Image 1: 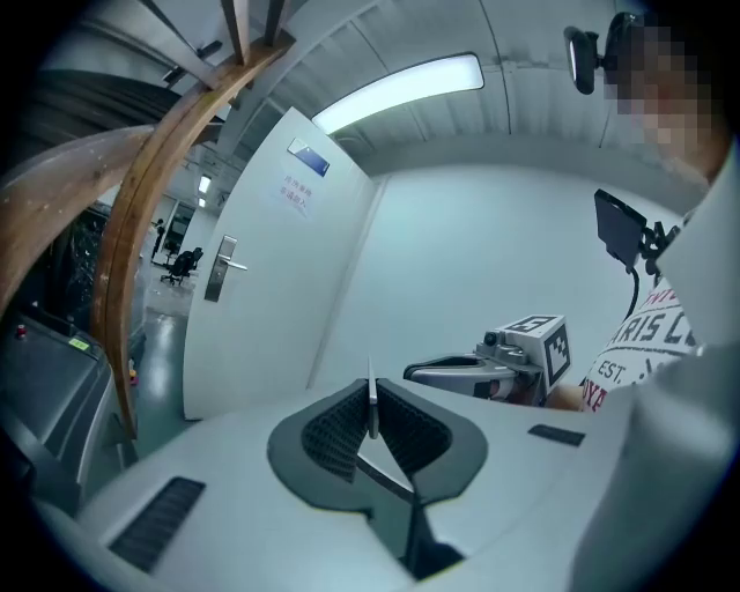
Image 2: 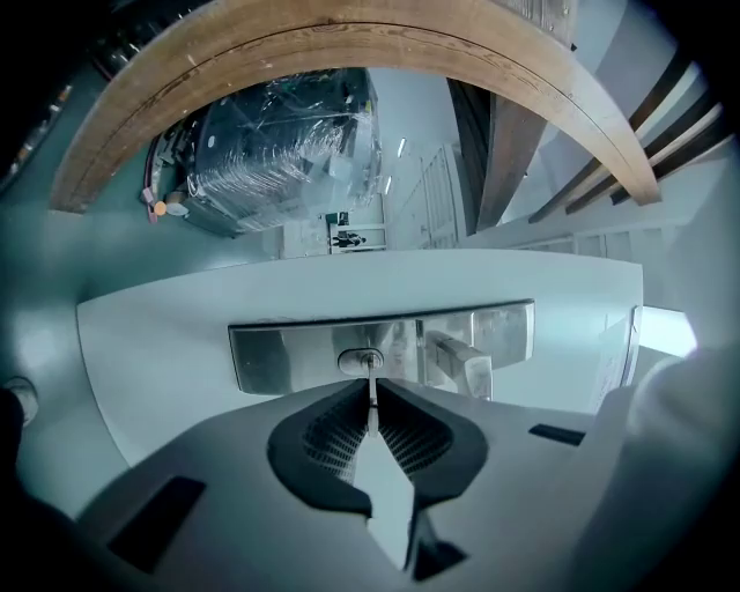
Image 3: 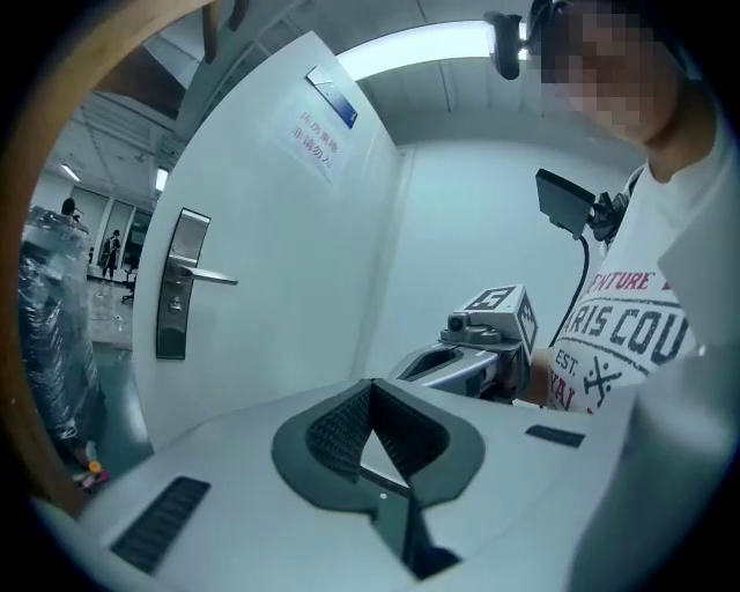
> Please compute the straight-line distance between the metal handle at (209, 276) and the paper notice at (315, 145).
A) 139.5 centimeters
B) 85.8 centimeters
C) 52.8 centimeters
C)
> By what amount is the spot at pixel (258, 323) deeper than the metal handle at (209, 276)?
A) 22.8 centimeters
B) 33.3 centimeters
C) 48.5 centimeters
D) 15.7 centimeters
D)
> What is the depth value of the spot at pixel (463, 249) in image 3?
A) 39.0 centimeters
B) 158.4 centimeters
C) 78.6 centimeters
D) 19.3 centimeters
C)
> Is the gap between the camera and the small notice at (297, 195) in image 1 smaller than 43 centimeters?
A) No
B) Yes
A)
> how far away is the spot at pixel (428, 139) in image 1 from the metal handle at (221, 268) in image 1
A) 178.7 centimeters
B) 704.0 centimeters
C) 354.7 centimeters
A)
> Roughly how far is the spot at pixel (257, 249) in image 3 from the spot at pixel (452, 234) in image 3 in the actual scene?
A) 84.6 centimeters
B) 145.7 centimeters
A)
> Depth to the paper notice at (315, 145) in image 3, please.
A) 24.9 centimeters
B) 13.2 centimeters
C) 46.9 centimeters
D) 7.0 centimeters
C)
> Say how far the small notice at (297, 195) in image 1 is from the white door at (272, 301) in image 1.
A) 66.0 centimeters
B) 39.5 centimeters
A)
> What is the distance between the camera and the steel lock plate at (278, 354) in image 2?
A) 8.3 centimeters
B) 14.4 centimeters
B)
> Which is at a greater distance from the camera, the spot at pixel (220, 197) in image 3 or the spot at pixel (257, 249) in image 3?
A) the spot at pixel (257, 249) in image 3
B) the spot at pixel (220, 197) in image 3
A)
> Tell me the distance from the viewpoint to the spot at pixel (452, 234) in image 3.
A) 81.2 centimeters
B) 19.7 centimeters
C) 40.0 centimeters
A)
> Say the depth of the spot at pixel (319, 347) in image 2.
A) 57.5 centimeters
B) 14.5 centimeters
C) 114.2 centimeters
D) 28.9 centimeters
B)
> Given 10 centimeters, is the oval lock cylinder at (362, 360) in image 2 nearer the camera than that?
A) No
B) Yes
A)
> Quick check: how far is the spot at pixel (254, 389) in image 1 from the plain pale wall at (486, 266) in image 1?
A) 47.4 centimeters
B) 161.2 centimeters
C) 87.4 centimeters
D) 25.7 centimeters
B)
